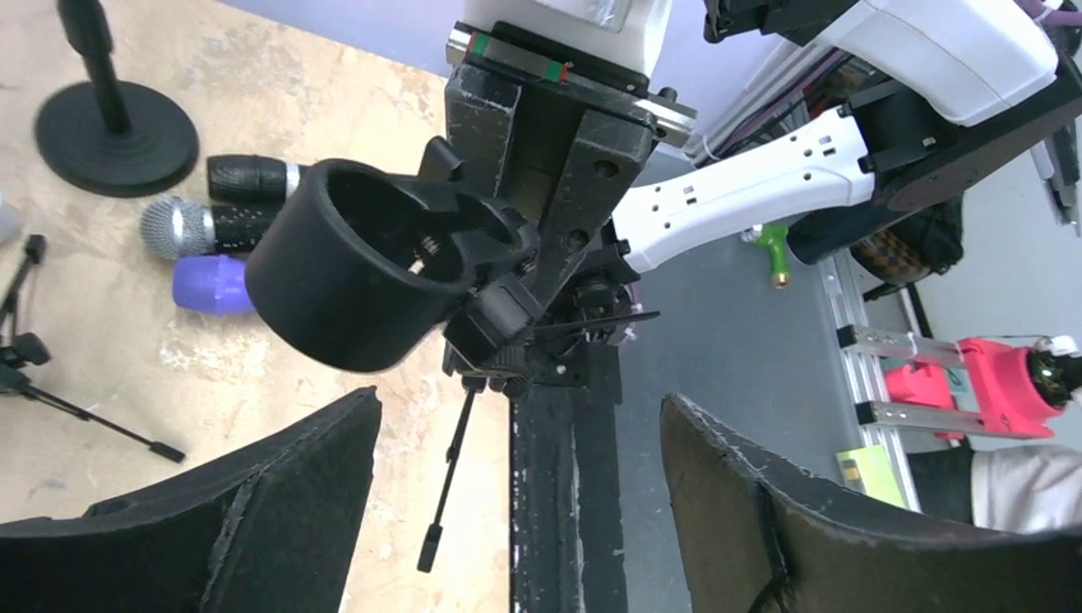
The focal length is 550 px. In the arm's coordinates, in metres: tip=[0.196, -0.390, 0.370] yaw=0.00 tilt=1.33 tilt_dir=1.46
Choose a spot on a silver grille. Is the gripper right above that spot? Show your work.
Silver grille: pixel (193, 229)
Spot straight below the gripper: (358, 522)
Error right in the picture ≈ -0.161 m
Error up in the picture ≈ 0.201 m
Picture right, in the arm's axes = (cos(yaw), sin(yaw)) = (cos(0.00), sin(0.00)) = (1.000, 0.000)
Picture up, in the arm's axes = (-sin(yaw), cos(yaw)) = (0.000, 1.000)
Move = error right × picture right + error up × picture up = -0.161 × (1.000, 0.000) + 0.201 × (0.000, 1.000) = (-0.161, 0.201) m
Target = tip + move = (0.196, -0.390) + (-0.161, 0.201) = (0.035, -0.189) m
Length of the move = √((-0.161)² + 0.201²) = 0.258 m
Lined up (within 0.02 m)? 0.258 ≥ 0.02, so no
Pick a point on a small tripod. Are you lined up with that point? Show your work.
Small tripod: pixel (26, 359)
Spot straight below the gripper: (358, 522)
Error right in the picture ≈ -0.220 m
Error up in the picture ≈ 0.080 m
Picture right, in the arm's axes = (cos(yaw), sin(yaw)) = (cos(0.00), sin(0.00)) = (1.000, 0.000)
Picture up, in the arm's axes = (-sin(yaw), cos(yaw)) = (0.000, 1.000)
Move = error right × picture right + error up × picture up = -0.220 × (1.000, 0.000) + 0.080 × (0.000, 1.000) = (-0.220, 0.080) m
Target = tip + move = (0.196, -0.390) + (-0.220, 0.080) = (-0.024, -0.310) m
Length of the move = √((-0.220)² + 0.080²) = 0.234 m
Lined up (within 0.02 m)? 0.234 ≥ 0.02, so no
